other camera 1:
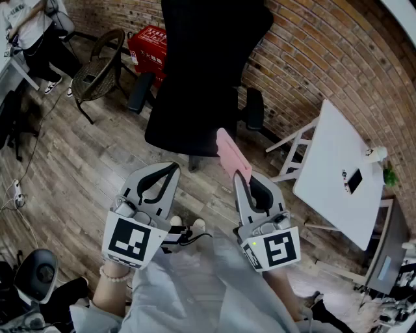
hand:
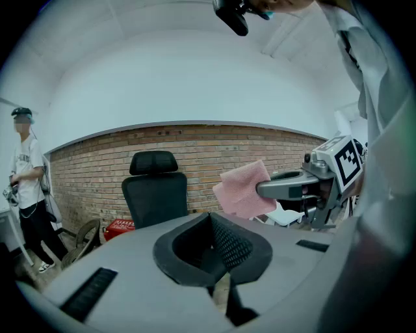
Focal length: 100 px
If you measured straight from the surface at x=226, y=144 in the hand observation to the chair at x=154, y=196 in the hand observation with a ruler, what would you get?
Approximately 824 mm
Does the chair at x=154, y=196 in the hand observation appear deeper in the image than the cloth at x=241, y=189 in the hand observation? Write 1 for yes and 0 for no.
1
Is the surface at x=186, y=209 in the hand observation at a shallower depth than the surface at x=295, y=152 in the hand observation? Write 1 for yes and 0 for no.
1
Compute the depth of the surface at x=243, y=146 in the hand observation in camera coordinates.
Approximately 1014 mm
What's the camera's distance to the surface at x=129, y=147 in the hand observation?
Approximately 816 mm
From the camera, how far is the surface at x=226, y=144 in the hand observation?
Approximately 983 mm
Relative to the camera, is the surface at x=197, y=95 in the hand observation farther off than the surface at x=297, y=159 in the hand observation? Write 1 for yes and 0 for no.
0
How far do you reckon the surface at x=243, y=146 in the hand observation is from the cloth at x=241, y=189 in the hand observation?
Approximately 925 mm
